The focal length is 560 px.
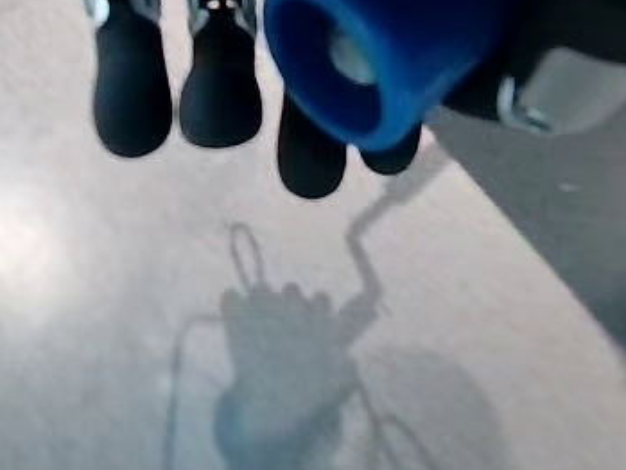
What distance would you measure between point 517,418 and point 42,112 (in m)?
0.395

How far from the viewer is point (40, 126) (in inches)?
14.86

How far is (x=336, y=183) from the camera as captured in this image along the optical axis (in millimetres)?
132

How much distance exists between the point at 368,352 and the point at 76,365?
190 mm

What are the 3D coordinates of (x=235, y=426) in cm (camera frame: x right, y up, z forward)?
(-5.0, -12.0, 35.9)

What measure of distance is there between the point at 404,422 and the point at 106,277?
0.220m

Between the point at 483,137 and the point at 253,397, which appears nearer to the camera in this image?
the point at 253,397

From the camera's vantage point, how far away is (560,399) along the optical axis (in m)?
0.417

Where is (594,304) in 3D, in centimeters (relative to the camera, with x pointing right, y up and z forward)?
(21.6, -5.3, 44.5)

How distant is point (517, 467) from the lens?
397 mm

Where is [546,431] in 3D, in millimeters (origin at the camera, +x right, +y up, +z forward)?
(163, -137, 408)

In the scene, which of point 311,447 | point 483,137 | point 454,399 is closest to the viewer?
point 311,447

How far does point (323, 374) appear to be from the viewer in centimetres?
38.1

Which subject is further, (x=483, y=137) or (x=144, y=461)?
(x=483, y=137)

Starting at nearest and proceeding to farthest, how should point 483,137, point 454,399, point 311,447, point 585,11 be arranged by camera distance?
point 585,11 → point 311,447 → point 454,399 → point 483,137

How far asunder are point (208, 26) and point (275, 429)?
11.70 inches

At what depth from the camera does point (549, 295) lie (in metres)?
0.438

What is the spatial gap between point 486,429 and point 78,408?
269 millimetres

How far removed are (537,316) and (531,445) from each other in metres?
0.091

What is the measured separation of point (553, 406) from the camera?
41.5 centimetres

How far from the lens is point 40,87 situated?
385 mm

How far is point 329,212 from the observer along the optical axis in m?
0.412
